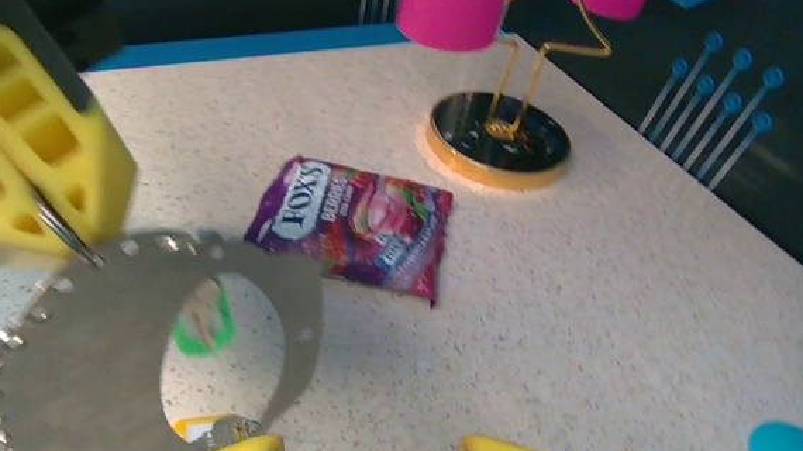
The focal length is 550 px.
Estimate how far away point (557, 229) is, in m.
0.527
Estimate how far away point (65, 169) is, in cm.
13.5
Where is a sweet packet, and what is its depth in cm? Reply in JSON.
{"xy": [372, 229], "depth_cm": 44.7}
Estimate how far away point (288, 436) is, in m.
0.350
